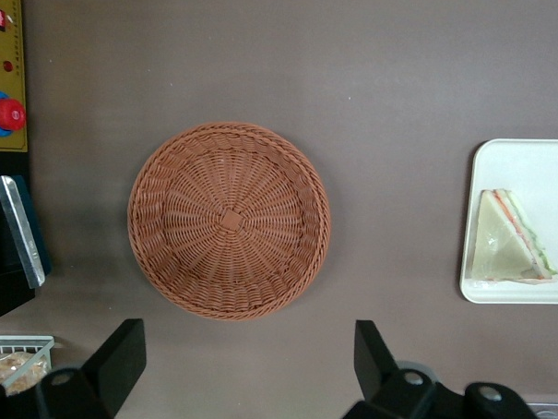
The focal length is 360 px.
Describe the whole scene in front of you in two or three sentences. A round, empty wicker basket sits in the middle of a plain grey surface, with a sandwich wedge on a white tray to its right. On the left edge are a yellow panel with red controls, a dark item with a silver bar, and part of a white plastic basket. Two black gripper fingers reach in from the bottom.
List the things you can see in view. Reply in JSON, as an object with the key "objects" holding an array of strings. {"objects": ["round wicker basket", "white tray", "sandwich wedge", "white plastic basket with something light brown inside", "yellow panel with red controls", "dark item with a silver bar", "black gripper fingers", "grey surface"]}
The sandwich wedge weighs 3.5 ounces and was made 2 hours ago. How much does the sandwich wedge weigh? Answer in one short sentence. The sandwich wedge weighs 3.5 ounces.
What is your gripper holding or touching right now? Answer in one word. Nothing
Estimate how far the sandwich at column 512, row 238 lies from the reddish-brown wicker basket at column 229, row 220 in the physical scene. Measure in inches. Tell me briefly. Just about 16.4 inches.
